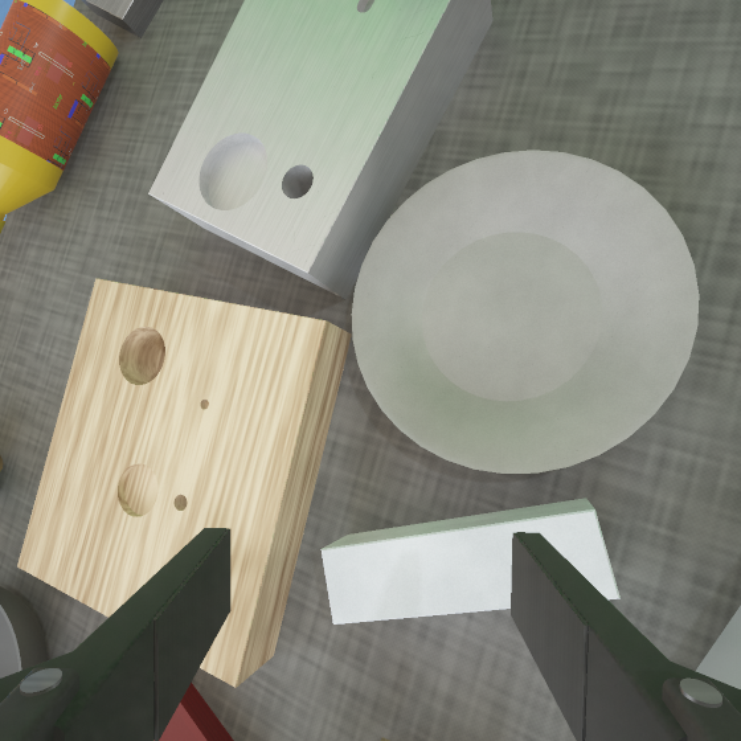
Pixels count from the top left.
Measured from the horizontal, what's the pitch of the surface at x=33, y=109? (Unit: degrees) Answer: 65
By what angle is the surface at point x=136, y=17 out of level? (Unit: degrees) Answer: 90
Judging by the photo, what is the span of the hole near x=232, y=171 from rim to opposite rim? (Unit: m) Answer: 0.048
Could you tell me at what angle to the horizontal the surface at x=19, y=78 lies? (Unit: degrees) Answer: 41
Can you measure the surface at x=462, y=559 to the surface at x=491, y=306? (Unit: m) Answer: 0.133
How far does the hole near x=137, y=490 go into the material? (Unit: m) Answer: 0.005
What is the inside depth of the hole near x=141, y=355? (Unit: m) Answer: 0.032
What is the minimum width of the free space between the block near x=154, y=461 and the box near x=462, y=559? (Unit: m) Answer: 0.028
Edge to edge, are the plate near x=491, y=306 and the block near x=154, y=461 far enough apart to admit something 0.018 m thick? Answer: no
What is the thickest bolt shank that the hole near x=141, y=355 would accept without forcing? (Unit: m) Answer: 0.038
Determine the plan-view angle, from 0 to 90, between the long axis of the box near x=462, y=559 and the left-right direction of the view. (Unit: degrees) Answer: 12
